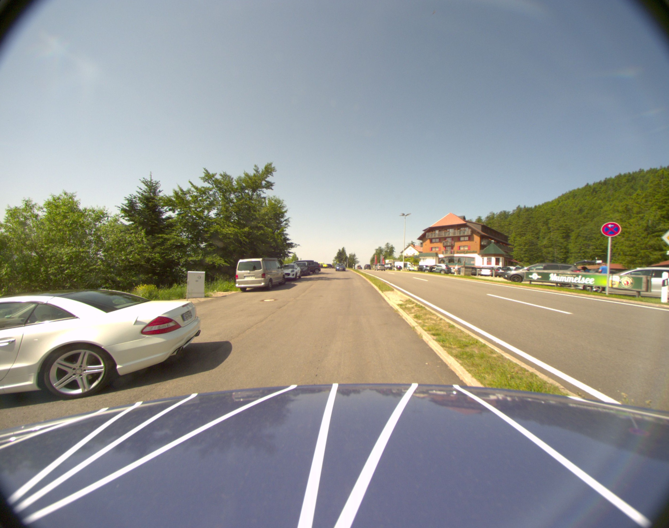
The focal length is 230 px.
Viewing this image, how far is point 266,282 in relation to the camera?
13.9 m

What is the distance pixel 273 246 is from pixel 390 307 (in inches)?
754

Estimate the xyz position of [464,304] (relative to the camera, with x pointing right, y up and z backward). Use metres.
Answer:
(4.77, -1.42, -8.73)

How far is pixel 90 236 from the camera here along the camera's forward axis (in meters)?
11.7

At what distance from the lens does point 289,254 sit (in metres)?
28.7

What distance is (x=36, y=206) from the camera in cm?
1201

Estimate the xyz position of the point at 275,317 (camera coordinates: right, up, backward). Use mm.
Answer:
(-1912, -1624, -7494)

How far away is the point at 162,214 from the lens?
683 inches

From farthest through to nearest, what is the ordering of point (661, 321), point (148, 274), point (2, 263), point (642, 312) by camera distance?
point (148, 274)
point (2, 263)
point (642, 312)
point (661, 321)

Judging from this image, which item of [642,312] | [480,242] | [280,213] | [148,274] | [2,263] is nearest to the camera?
[642,312]

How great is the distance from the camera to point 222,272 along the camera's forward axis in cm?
1754

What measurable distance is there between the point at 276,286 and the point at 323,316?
10.5m

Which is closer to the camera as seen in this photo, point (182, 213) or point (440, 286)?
point (440, 286)

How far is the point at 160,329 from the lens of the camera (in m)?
3.28

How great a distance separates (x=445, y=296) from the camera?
10904 millimetres

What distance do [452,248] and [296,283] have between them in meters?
70.9

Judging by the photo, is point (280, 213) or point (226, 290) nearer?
point (226, 290)

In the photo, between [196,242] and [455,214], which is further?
[455,214]

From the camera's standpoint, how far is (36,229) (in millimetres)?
10634

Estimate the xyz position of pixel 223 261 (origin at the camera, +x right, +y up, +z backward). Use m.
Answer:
(-7.95, 0.38, -16.58)

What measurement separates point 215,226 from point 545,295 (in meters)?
20.8

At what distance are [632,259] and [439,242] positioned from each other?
4160cm

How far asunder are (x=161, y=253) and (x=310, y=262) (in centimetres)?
1891
